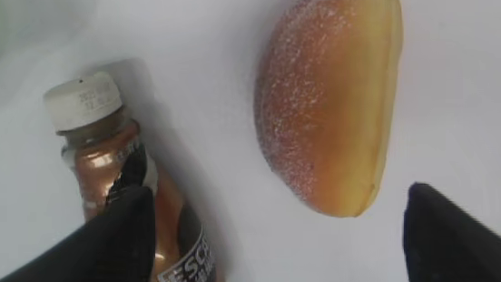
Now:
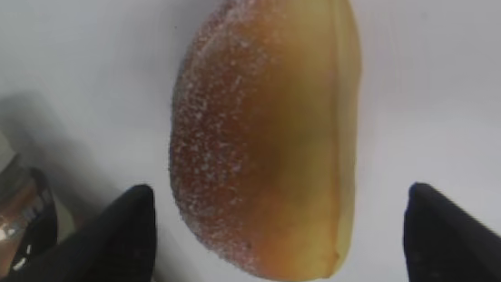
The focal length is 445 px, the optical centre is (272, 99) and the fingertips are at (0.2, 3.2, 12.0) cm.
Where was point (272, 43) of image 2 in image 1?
[349, 14]
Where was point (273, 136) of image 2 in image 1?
[344, 78]
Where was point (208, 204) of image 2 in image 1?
[289, 127]
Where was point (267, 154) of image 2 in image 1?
[337, 91]
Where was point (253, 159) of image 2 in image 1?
[326, 95]
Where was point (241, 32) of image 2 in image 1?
[329, 5]
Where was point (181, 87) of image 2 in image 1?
[279, 43]
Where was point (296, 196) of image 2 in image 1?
[352, 127]
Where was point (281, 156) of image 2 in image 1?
[347, 93]
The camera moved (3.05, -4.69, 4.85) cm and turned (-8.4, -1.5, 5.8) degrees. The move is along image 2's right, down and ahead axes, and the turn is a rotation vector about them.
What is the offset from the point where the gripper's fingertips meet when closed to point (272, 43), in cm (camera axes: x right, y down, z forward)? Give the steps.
Same point in image 1: (349, 14)
Lens distortion: small
With the camera's turn undone = (349, 14) rotated by (8.4, 1.5, -5.8) degrees = (352, -65)
Shift in y = -65 − 43 = -108 px
Pixels from centre = -65 − 99 = -164 px
Depth = (focal length × move down − pixels from centre × move ahead) / shift = (445 × (-4.69) − (-164) × 4.85) / (-108) = (-2087.05 − (-795.4)) / (-108) = -1291.65 / (-108) = 12.0 cm
Right of the camera = (x − centre x) × depth / focal length = (272 − 272) × 12.0 / 445 = 0.0 cm
Down from the camera = (y − centre y) × depth / focal length = (43 − 99) × 12.0 / 445 = -1.5 cm
Offset = (right, down, depth) − fingertips = (0.0, -1.5, 12.0) − (0.2, 3.2, 12.0) = (-0.2, -4.7, 0.0) cm
Between the fingers? no
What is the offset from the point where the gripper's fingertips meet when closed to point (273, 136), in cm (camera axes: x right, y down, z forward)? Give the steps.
Same point in image 1: (344, 78)
Lens distortion: small
With the camera's turn undone = (344, 78) rotated by (8.4, 1.5, -5.8) degrees = (352, 4)
Shift in y = 4 − 136 = -132 px
Pixels from centre = 4 − 99 = -95 px
Depth = (focal length × move down − pixels from centre × move ahead) / shift = (445 × (-4.69) − (-95) × 4.85) / (-132) = (-2087.05 − (-460.75)) / (-132) = -1626.3 / (-132) = 12.3 cm
Right of the camera = (x − centre x) × depth / focal length = (273 − 272) × 12.3 / 445 = 0.0 cm
Down from the camera = (y − centre y) × depth / focal length = (136 − 99) × 12.3 / 445 = 1.0 cm
Offset = (right, down, depth) − fingertips = (0.0, 1.0, 12.3) − (0.2, 3.2, 12.0) = (-0.2, -2.2, 0.3) cm
Between the fingers? no
